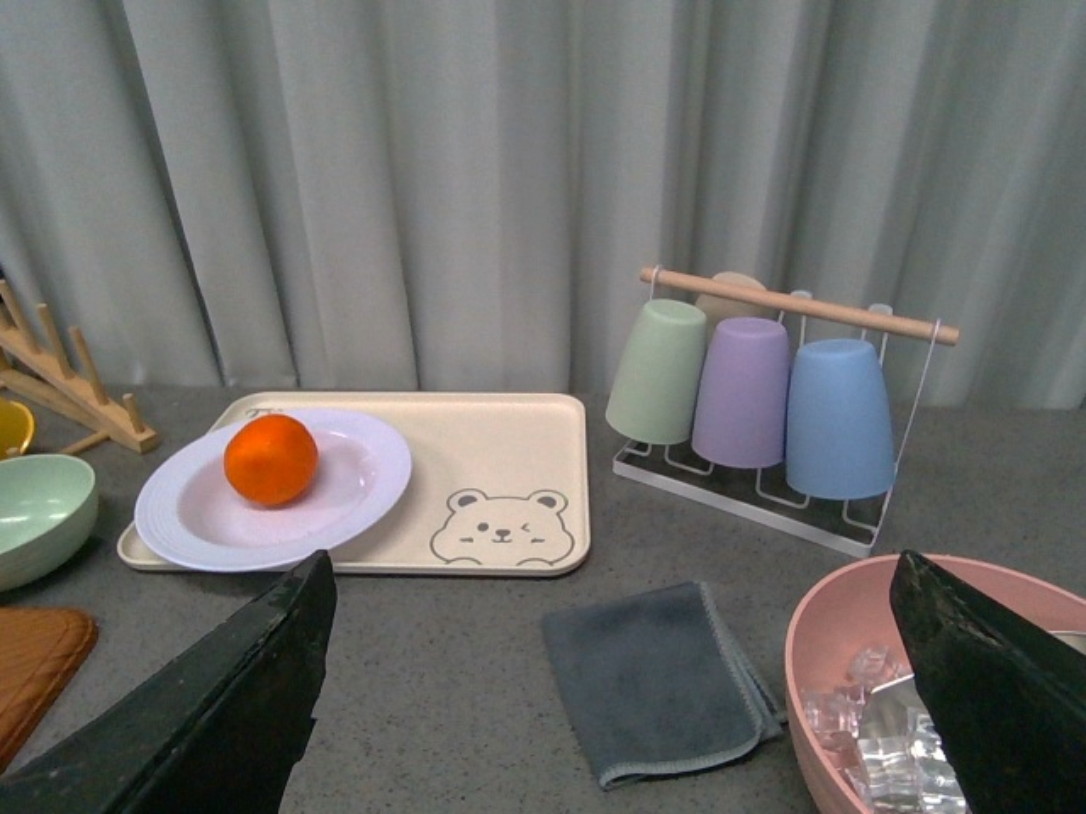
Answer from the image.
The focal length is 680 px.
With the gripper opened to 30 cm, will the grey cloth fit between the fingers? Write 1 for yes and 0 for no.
1

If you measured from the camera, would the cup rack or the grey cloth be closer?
The grey cloth

